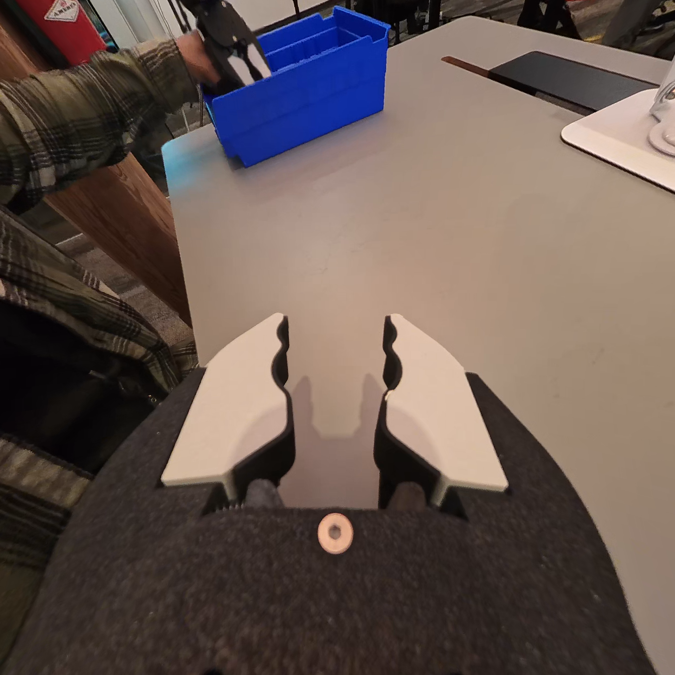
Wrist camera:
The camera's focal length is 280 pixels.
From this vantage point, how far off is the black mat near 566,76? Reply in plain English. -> Its depth is about 44.2 centimetres.
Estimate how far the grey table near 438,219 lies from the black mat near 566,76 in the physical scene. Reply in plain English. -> I'd say 37.0 centimetres.
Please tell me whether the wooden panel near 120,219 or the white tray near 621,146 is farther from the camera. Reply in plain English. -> I think the wooden panel.
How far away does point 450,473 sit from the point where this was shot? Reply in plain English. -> It's roughly 6.3 centimetres from the lens.
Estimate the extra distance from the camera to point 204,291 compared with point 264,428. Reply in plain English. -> About 27.9 centimetres further away.
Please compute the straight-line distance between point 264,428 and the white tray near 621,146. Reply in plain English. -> 50.8 centimetres
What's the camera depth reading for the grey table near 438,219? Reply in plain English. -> Close to 33.9 centimetres.
